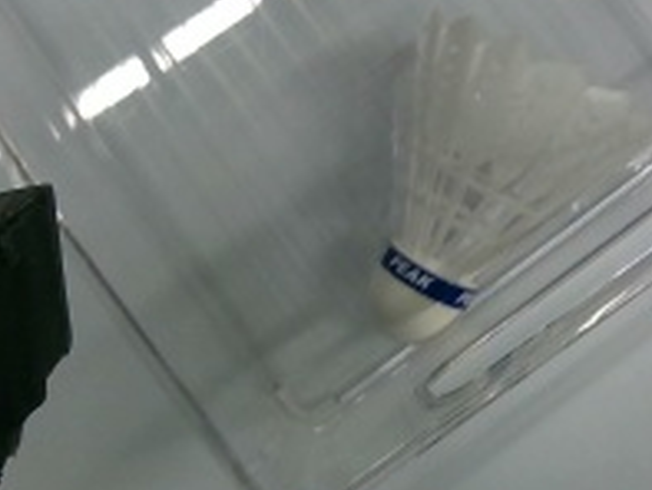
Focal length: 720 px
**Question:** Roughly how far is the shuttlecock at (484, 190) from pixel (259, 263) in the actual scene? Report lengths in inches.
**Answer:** 2.8 in

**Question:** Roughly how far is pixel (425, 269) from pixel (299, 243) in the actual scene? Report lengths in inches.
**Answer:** 1.9 in

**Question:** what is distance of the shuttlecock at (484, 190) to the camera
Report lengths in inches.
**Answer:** 6.6 in

